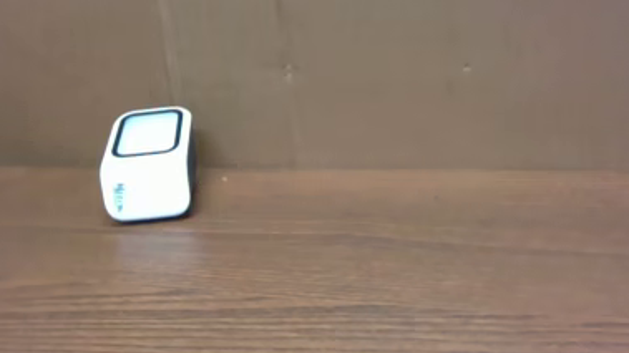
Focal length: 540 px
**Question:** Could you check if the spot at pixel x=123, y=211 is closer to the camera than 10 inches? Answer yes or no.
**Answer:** No.

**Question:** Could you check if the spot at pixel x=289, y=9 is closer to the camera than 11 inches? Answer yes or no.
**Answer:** No.

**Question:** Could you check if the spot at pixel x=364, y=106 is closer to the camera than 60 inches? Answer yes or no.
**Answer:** Yes.

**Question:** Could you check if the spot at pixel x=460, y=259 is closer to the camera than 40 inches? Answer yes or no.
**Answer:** Yes.

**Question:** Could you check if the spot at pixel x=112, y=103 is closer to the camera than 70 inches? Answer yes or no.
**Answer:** Yes.

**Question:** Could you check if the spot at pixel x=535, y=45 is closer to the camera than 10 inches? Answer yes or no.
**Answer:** No.

